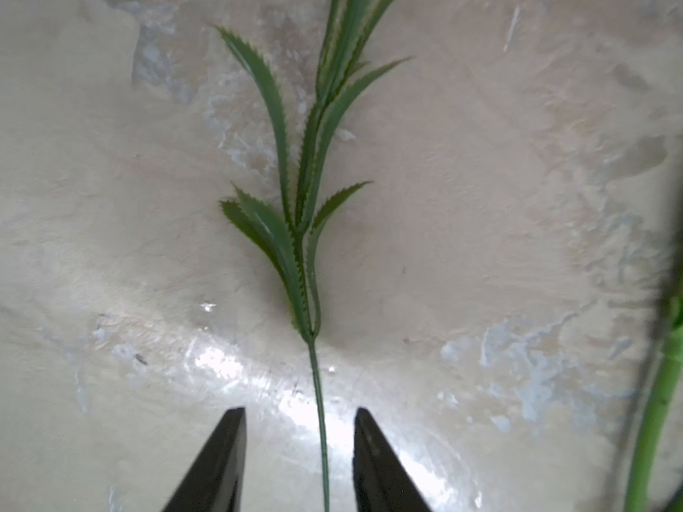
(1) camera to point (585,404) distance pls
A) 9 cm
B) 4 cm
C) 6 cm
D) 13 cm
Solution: D) 13 cm
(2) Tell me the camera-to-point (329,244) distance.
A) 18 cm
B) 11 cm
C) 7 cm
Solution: B) 11 cm
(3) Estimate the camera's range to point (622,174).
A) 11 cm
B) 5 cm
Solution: A) 11 cm
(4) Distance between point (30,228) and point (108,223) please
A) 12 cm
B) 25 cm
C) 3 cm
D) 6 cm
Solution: C) 3 cm
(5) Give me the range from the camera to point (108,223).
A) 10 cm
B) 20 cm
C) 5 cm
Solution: A) 10 cm
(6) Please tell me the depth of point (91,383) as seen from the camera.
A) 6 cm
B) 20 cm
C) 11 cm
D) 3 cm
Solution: C) 11 cm
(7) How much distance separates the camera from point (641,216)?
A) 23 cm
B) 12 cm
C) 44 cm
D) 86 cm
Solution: B) 12 cm
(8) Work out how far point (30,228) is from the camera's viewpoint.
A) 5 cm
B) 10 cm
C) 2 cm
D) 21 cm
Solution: B) 10 cm
